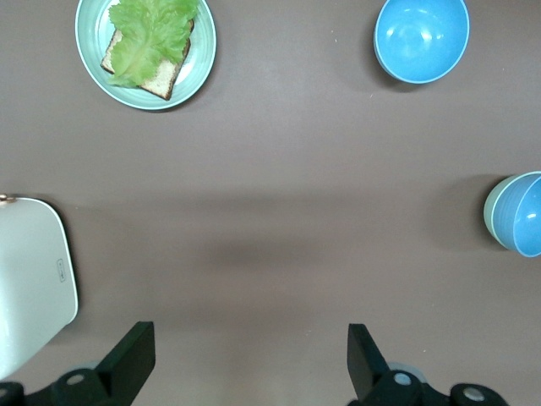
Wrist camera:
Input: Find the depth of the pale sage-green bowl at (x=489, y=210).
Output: 20.8 inches
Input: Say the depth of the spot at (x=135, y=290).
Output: 22.9 inches
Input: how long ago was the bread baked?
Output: i can't tell that from a photo.
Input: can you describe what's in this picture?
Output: a grayish tabletop with a plate of bread and lettuce, some blue bowls or cups on the right, a pale rounded appliance-like object on the left, and two black gripper jaws at the bottom.
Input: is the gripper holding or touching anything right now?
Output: no, its two dark jaws are open and there's nothing between them.
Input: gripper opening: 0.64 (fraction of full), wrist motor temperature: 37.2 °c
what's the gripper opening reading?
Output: 0.64 of full
